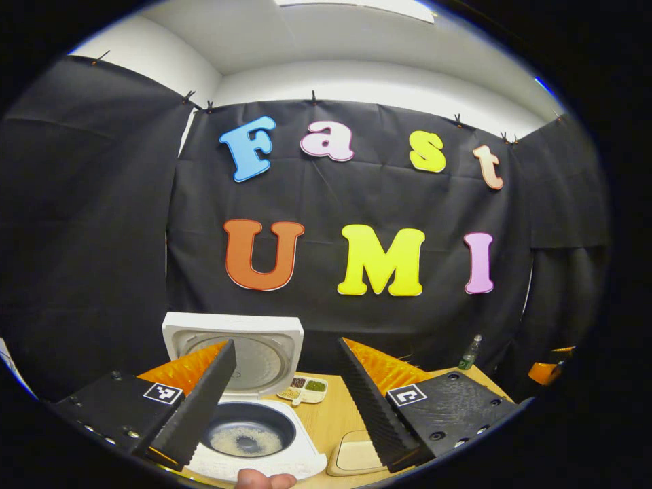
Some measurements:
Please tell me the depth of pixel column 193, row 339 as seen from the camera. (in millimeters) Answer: It's about 245 millimeters away.
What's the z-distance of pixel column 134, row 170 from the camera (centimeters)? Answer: That's 52 centimeters.
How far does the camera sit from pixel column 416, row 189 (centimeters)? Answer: 80 centimeters or so.
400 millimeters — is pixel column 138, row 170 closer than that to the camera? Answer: No
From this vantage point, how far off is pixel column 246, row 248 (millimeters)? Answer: Pixel column 246, row 248 sits about 776 millimeters away.
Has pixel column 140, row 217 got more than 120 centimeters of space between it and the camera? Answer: No
